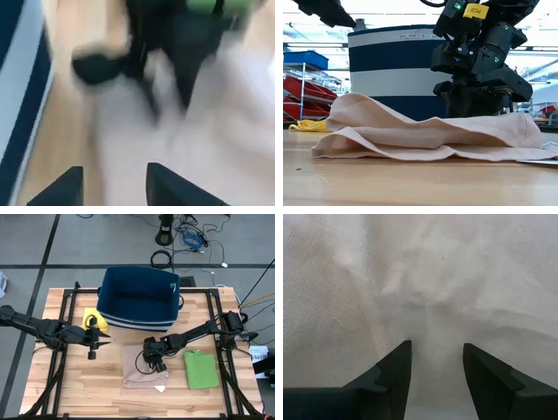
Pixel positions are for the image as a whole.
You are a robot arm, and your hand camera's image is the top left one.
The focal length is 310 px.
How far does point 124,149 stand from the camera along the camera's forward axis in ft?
1.153

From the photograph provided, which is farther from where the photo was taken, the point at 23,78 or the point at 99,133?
the point at 99,133

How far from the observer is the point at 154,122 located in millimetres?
371

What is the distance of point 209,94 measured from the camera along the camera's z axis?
39.4 cm

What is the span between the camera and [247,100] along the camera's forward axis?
384 millimetres

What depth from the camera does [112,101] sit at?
398 millimetres

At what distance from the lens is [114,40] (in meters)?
0.469

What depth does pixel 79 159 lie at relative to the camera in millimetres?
346

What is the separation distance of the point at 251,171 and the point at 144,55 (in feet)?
0.524

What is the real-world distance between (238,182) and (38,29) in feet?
0.866

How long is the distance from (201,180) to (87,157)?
0.126 metres

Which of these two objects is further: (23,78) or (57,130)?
(57,130)

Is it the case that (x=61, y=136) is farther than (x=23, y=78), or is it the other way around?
(x=61, y=136)

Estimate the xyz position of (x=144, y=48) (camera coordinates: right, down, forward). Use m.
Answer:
(0.005, -0.054, 0.313)

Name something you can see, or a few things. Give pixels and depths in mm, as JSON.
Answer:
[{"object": "towel", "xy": [239, 143], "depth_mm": 348}]

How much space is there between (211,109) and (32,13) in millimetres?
227

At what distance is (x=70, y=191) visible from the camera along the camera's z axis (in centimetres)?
7.8

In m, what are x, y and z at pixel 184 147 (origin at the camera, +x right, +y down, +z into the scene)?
(0.051, 0.050, 0.349)
